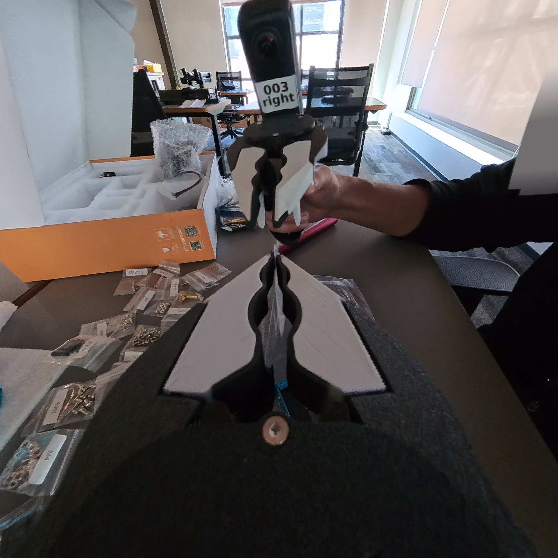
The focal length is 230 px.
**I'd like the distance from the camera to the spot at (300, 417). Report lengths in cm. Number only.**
20.1

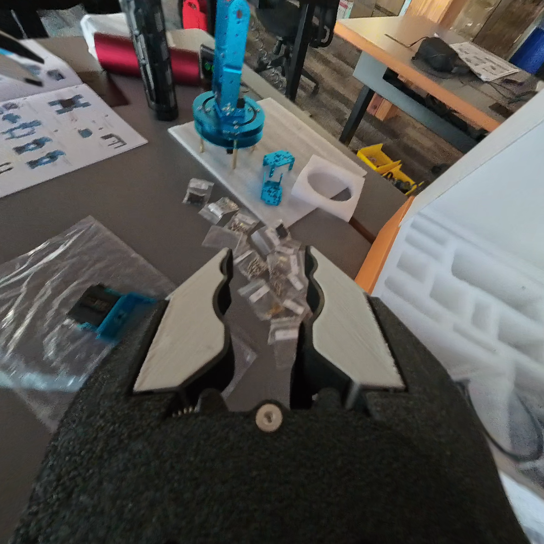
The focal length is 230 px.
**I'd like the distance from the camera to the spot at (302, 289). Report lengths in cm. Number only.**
33.6

